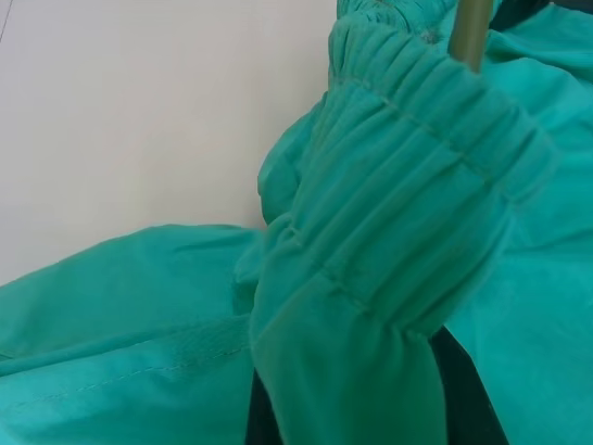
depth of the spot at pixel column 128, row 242 16.3 cm
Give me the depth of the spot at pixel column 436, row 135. 6.3 cm
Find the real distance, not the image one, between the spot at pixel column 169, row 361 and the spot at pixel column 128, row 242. 5.8 cm
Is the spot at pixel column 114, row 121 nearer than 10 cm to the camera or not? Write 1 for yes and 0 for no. 0
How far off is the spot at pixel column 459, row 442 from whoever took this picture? 5.9 cm
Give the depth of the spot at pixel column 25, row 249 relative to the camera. 21.8 cm
